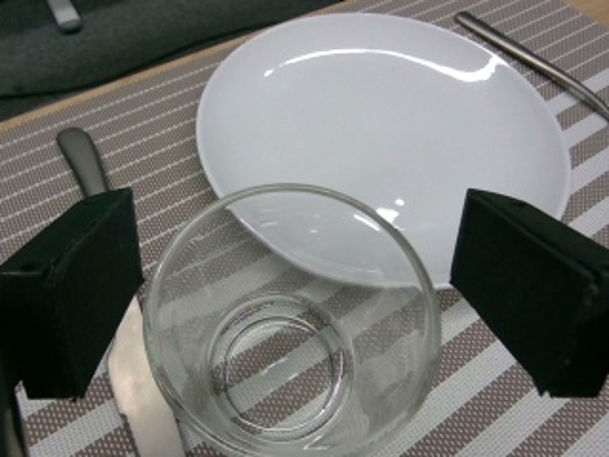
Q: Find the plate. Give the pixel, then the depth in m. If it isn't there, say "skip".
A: (402,105), 0.260 m
